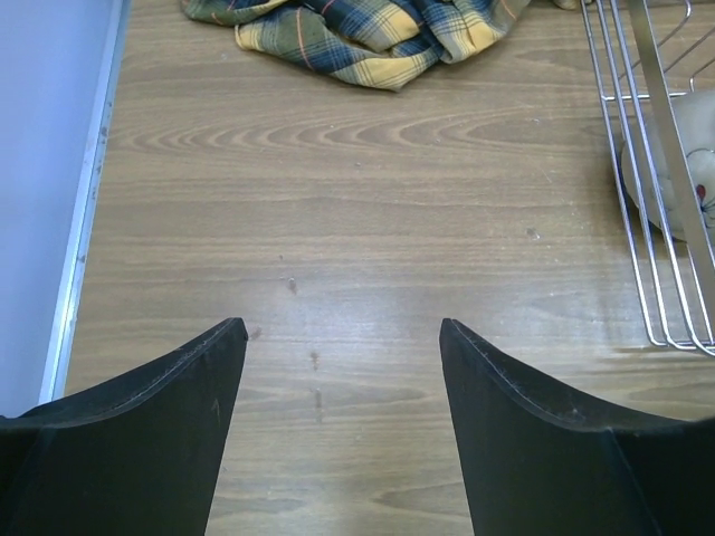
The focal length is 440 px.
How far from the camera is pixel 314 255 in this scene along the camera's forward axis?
13.76 inches

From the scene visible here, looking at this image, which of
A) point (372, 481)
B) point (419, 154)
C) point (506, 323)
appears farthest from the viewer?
point (419, 154)

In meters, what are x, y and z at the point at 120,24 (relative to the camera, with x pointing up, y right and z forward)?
(0.245, -0.236, 0.424)

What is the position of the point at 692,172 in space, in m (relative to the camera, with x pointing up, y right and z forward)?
(0.064, 0.212, 0.276)

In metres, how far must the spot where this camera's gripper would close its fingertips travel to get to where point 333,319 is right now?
0.189

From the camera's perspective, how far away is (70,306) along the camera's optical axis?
361 mm

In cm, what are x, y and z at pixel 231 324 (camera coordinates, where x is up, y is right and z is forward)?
(-1.6, -4.1, 13.8)

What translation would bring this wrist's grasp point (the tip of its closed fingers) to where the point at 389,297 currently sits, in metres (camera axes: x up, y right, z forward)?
(0.000, 0.029, 0.190)

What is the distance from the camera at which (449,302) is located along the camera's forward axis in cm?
33.7

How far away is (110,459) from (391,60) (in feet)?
1.180

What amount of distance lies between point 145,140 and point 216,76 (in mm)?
85

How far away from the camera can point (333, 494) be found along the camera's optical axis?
12.14 inches

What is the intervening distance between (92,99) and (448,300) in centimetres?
38.0

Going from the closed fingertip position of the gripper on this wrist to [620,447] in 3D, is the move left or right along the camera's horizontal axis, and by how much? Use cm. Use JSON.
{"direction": "right", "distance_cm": 3.5}

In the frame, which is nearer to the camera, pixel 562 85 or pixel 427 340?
pixel 427 340

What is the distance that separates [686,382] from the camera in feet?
1.039

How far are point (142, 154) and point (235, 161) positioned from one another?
83 mm

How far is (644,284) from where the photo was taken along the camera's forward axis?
334 mm

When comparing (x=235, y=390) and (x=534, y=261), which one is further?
(x=534, y=261)

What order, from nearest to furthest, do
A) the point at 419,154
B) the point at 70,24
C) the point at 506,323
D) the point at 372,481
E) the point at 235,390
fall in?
the point at 235,390, the point at 372,481, the point at 506,323, the point at 419,154, the point at 70,24

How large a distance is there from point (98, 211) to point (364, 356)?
0.834ft

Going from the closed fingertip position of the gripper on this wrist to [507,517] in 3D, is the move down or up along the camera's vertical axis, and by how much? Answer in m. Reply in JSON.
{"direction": "down", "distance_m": 0.029}

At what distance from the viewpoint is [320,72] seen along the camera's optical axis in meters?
0.377

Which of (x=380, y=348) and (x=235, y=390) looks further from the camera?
(x=380, y=348)

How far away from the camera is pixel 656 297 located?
33.1 cm

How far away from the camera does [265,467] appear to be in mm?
314

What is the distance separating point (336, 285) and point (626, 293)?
0.223 meters
